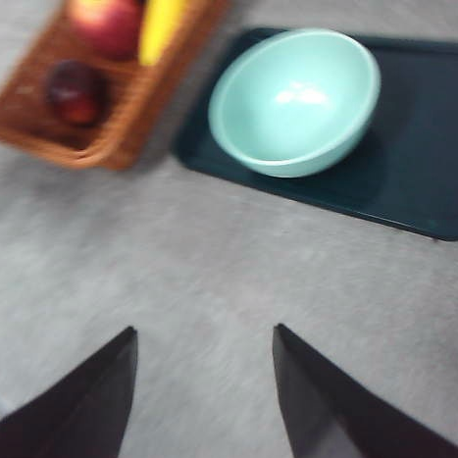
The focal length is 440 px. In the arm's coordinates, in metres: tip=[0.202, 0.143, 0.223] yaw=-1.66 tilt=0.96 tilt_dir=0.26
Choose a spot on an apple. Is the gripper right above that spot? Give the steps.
Apple: pixel (108, 21)
Spot straight below the gripper: (339, 421)
Error right in the picture ≈ -0.161 m
Error up in the picture ≈ 0.372 m
Picture right, in the arm's axes = (cos(yaw), sin(yaw)) = (cos(-1.66), sin(-1.66)) = (-0.089, -0.996)
Picture up, in the arm's axes = (-sin(yaw), cos(yaw)) = (0.996, -0.089)
Move = error right * picture right + error up * picture up = -0.161 * (-0.089, -0.996) + 0.372 * (0.996, -0.089) = (0.385, 0.127) m
New position = tip + move = (0.202, 0.143) + (0.385, 0.127) = (0.587, 0.270) m
Length of the move = sqrt(0.385^2 + 0.127^2) = 0.405 m
Lined up (within 0.02 m)? 0.405 >= 0.02, so no
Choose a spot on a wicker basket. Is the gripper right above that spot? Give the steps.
Wicker basket: pixel (116, 138)
Spot straight below the gripper: (339, 421)
Error right in the picture ≈ -0.145 m
Error up in the picture ≈ 0.224 m
Picture right, in the arm's axes = (cos(yaw), sin(yaw)) = (cos(-1.66), sin(-1.66)) = (-0.089, -0.996)
Picture up, in the arm's axes = (-sin(yaw), cos(yaw)) = (0.996, -0.089)
Move = error right * picture right + error up * picture up = -0.145 * (-0.089, -0.996) + 0.224 * (0.996, -0.089) = (0.236, 0.124) m
New position = tip + move = (0.202, 0.143) + (0.236, 0.124) = (0.438, 0.267) m
Length of the move = sqrt(0.236^2 + 0.124^2) = 0.267 m
Lined up (within 0.02 m)? 0.267 >= 0.02, so no
